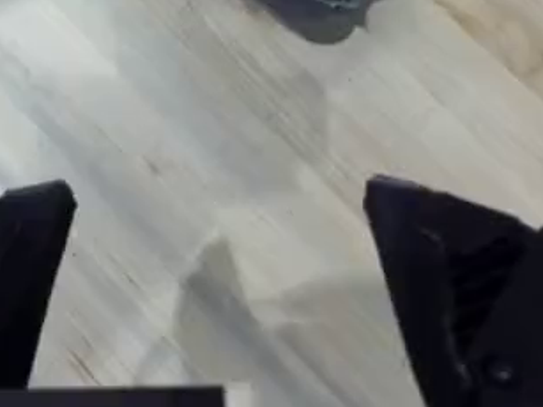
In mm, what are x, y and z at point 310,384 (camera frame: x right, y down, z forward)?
(23, 114, 425)

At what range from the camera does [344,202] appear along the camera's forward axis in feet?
1.408

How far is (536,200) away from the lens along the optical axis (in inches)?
16.70

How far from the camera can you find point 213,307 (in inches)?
16.91

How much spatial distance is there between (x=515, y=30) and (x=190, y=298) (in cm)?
27.6

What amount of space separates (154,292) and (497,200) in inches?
9.01

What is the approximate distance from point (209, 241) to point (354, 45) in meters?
0.163

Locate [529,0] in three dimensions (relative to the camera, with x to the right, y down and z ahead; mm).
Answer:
(168, -133, 430)

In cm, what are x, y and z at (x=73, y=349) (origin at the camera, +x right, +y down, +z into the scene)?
(-13.3, 9.8, 43.2)

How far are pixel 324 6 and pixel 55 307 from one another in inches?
10.41

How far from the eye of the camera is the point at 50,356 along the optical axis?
43.2 cm

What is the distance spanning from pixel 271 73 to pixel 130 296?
17.8 cm

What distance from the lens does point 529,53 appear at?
42.9cm

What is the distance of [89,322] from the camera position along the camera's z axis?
432 mm

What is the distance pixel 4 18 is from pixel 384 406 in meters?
0.369

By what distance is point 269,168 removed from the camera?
43.2 cm

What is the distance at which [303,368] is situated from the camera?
1.395 feet

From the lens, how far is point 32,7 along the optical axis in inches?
17.49
